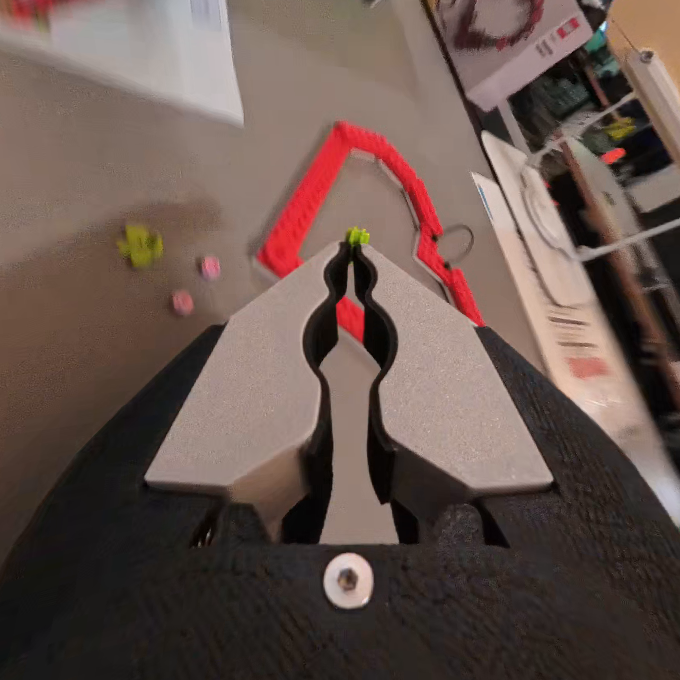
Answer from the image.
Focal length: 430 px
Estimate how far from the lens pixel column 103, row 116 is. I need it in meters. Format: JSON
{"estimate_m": 0.168}
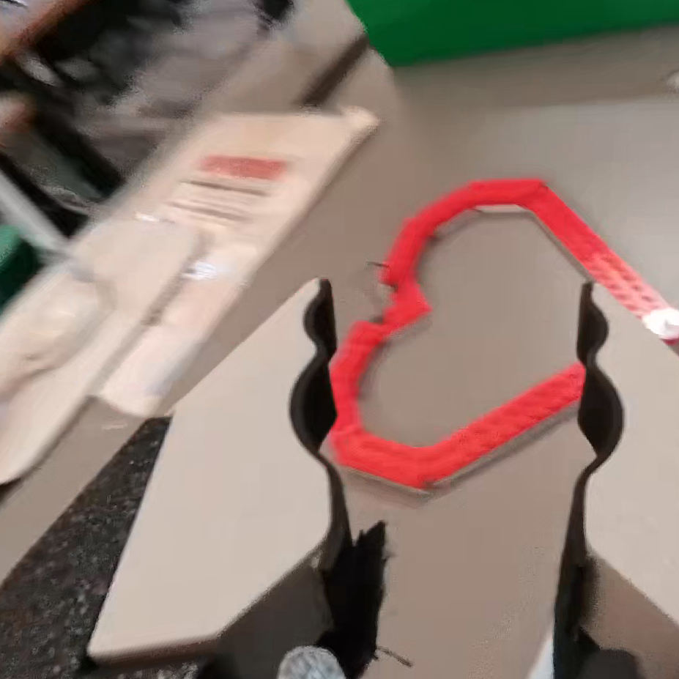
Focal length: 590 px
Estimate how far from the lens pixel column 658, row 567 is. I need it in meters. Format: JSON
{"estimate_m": 0.063}
